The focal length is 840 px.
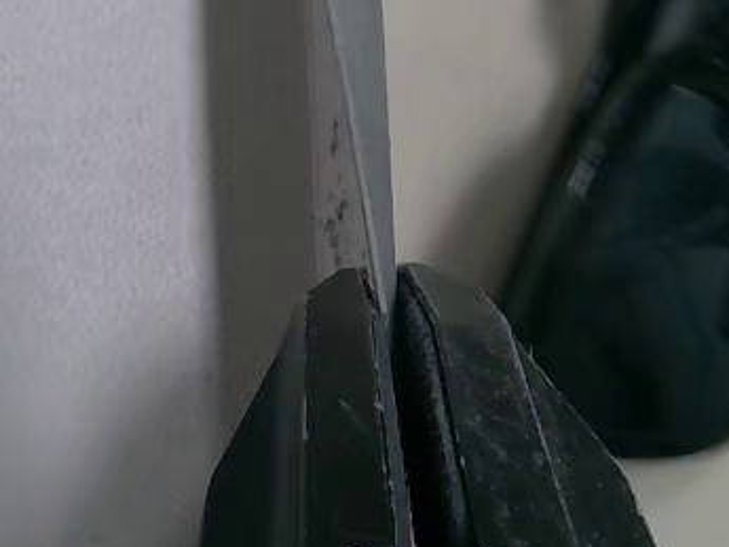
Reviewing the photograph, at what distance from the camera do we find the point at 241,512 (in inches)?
2.43

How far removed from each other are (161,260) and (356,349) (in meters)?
0.045

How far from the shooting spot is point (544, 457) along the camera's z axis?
0.066 metres

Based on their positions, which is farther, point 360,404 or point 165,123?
point 165,123

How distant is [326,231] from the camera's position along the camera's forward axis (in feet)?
0.369

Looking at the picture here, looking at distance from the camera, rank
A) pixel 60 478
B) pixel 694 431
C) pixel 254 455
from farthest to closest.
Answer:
pixel 694 431 > pixel 60 478 > pixel 254 455

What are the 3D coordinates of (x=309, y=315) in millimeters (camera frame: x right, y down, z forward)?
(-5, 4, 79)

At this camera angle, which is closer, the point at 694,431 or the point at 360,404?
the point at 360,404

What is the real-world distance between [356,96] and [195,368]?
0.132 feet

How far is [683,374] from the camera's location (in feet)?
0.442

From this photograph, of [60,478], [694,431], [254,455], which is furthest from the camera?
[694,431]

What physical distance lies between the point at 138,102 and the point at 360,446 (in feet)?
0.228

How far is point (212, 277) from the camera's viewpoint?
11.2 cm

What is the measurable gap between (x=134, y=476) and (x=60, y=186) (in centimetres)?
4.0

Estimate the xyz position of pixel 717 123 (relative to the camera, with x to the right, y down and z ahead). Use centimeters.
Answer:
(5.6, -2.4, 13.6)

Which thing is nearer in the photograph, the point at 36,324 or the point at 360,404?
the point at 360,404

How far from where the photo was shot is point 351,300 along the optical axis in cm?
8.2

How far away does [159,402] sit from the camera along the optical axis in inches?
4.11

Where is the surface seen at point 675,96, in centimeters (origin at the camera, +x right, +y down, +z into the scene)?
(5.0, -2.9, 13.5)

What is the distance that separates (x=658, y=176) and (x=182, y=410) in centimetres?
8.2

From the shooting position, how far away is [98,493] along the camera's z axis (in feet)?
0.323

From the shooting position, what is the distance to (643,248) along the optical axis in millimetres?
134
